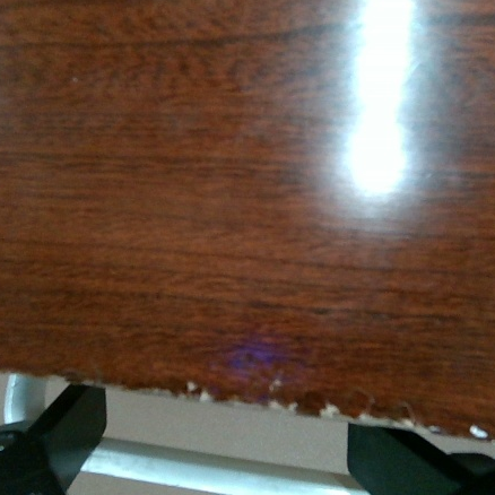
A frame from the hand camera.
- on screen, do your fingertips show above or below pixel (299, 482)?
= above
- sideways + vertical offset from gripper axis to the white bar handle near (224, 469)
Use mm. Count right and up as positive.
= [-2, -14]
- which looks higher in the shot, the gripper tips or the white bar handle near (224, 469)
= the gripper tips
